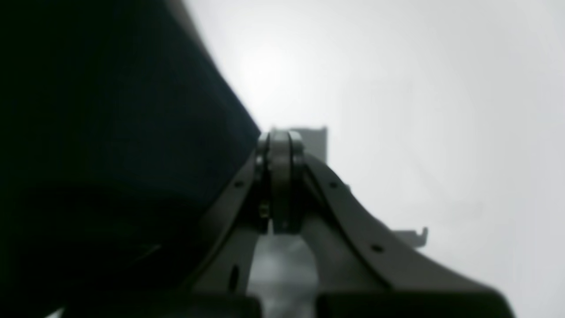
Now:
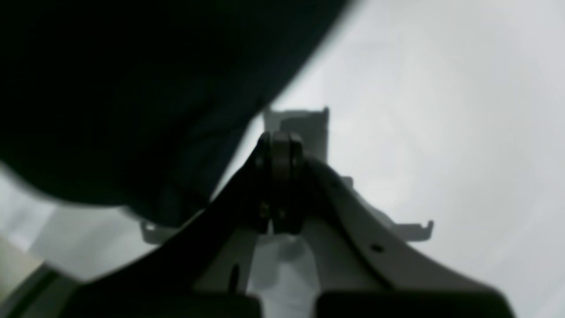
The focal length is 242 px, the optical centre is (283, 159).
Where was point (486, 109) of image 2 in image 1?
hidden
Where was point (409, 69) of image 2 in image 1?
hidden
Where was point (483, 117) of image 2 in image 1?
hidden
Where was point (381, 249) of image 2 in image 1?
on the gripper
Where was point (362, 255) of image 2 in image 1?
on the gripper
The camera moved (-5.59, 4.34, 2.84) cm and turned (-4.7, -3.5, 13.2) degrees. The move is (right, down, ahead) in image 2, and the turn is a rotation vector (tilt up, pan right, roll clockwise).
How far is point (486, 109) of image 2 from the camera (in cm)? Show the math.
In image 1: hidden, so can't triangulate
Depth ≈ 15.3 cm
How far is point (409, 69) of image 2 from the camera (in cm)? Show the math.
In image 1: hidden, so can't triangulate
Depth ≈ 14.7 cm
